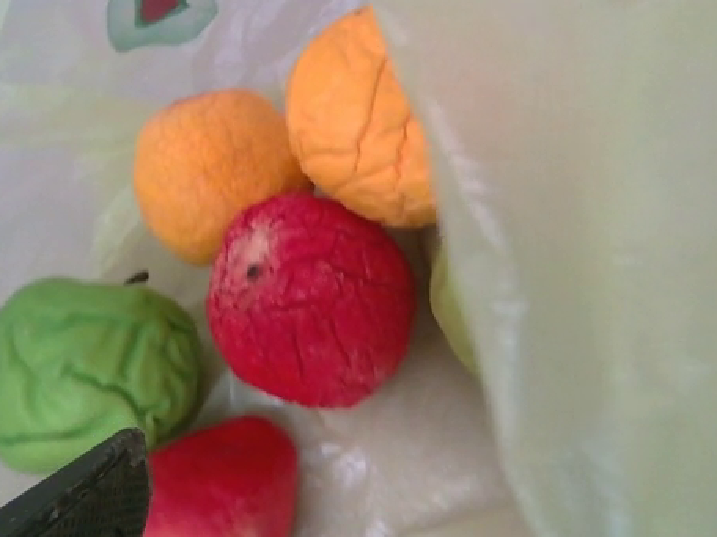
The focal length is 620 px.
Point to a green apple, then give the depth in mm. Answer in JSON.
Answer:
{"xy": [82, 371], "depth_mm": 189}

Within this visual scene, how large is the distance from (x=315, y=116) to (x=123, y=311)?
8.9 cm

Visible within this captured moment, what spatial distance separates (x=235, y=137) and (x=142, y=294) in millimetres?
61

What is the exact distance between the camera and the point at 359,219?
18.7cm

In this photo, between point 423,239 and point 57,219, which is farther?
point 57,219

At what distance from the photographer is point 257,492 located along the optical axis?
18.7 cm

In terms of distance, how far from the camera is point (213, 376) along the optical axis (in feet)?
0.767

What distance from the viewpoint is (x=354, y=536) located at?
0.665 feet

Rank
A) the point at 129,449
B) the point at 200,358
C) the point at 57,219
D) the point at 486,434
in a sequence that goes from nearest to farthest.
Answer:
the point at 129,449
the point at 486,434
the point at 200,358
the point at 57,219

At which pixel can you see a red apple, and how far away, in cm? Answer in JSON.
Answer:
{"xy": [310, 295], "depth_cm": 17.2}

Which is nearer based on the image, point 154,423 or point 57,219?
point 154,423

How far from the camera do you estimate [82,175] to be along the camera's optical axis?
0.279 metres

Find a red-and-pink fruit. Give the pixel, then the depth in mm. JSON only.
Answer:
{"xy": [224, 520], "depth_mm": 175}

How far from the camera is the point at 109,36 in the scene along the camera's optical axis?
0.263 metres

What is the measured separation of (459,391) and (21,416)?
0.454 ft

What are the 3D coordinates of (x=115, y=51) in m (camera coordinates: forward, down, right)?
(0.262, -0.093, -0.103)

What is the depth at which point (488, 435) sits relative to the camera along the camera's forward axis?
20.1 centimetres

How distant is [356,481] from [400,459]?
17 mm

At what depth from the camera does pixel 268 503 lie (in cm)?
18.8

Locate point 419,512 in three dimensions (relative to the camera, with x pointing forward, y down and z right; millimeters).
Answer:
(199, 78, 19)
